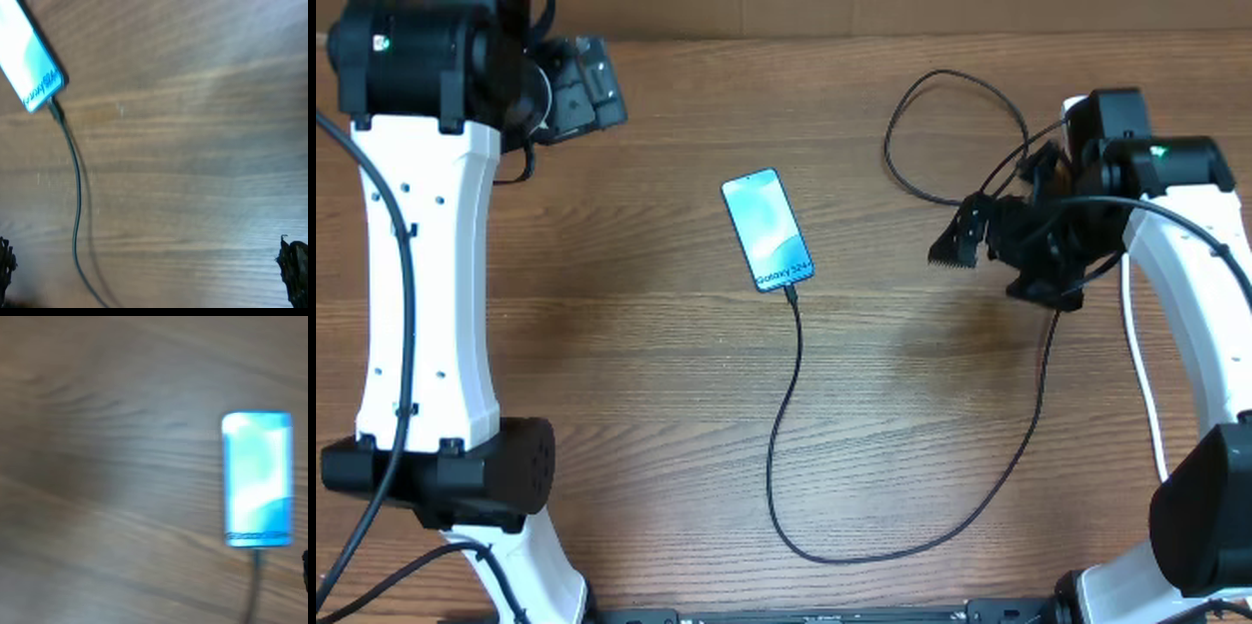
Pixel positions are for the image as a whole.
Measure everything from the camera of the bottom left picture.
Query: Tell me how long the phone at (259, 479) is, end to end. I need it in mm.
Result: 156 mm
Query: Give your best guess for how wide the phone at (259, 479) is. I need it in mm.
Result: 81 mm
